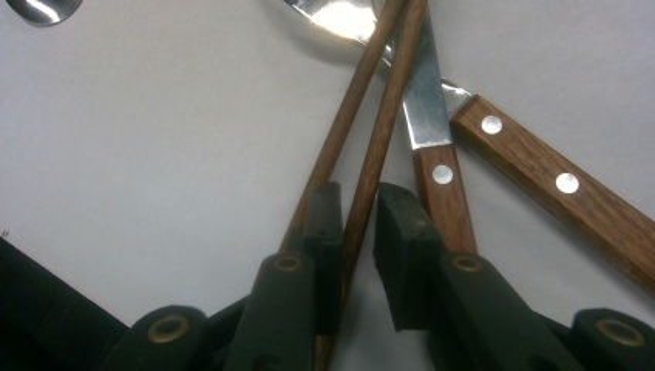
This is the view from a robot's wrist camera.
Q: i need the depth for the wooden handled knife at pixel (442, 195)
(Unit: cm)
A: 10.0 centimetres
